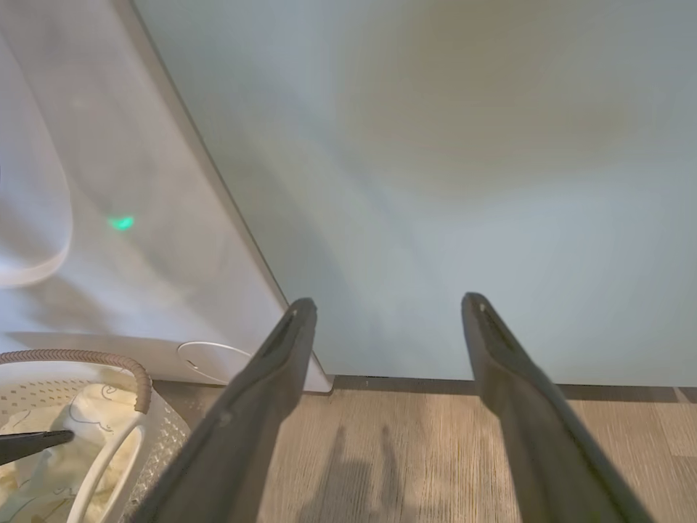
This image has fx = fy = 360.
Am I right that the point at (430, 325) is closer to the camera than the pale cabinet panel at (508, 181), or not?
No
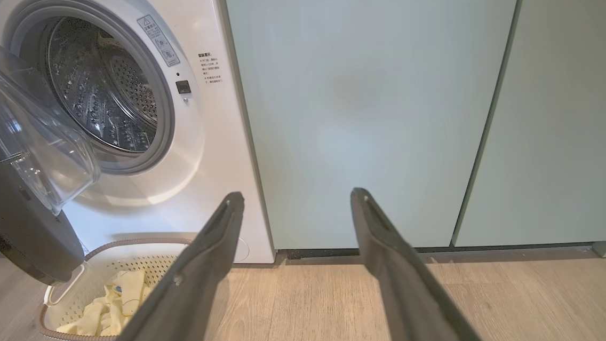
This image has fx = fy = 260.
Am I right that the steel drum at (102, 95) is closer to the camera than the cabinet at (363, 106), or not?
No
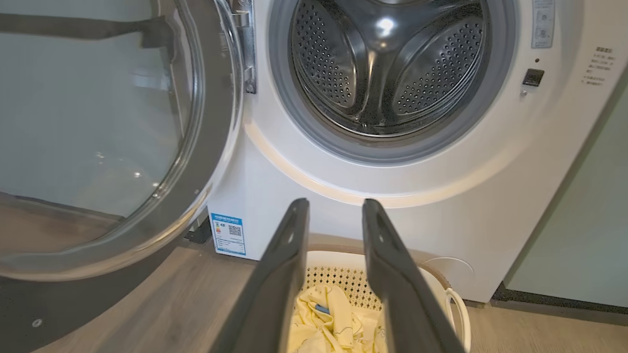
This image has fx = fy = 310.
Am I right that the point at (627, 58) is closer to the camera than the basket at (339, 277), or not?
Yes
